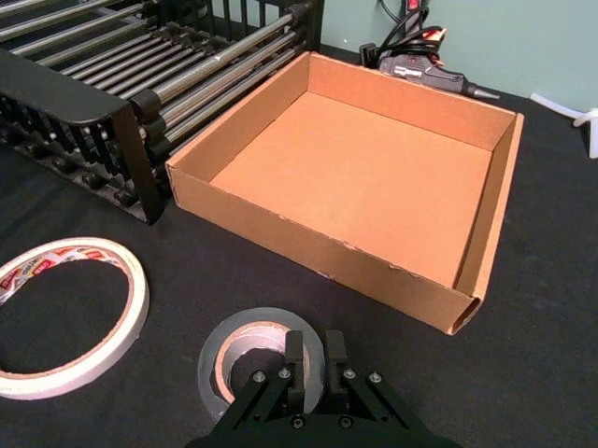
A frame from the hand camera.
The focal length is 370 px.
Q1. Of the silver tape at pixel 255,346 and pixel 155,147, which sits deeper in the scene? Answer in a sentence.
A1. Pixel 155,147 is deeper.

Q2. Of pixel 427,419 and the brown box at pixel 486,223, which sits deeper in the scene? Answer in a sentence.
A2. The brown box at pixel 486,223 is deeper.

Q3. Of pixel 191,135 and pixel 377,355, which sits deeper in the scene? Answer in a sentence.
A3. Pixel 191,135 is deeper.

